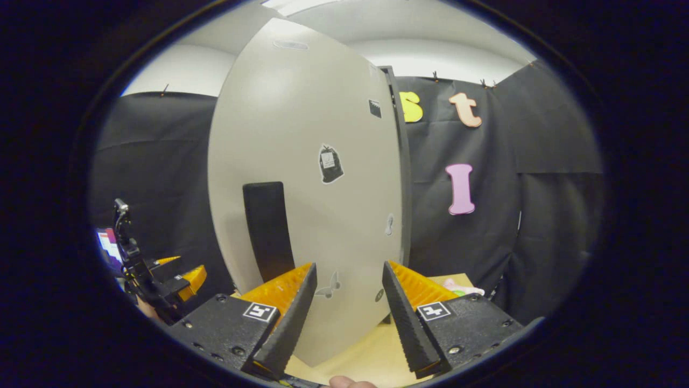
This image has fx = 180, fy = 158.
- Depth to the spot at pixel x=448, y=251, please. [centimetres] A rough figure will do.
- Looks like 80 centimetres.
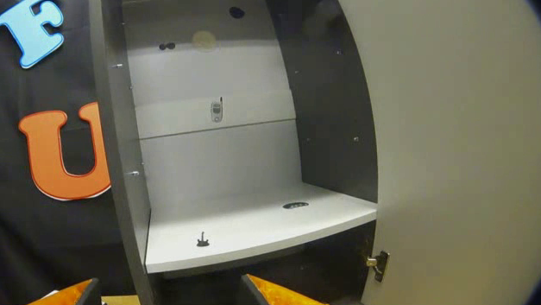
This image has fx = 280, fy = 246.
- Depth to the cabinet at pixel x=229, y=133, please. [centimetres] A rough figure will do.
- Looks like 56 centimetres.
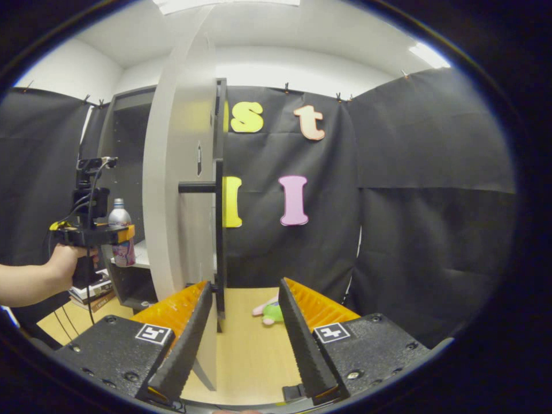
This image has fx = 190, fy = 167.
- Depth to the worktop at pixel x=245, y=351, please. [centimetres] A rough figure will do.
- Looks like 39 centimetres.
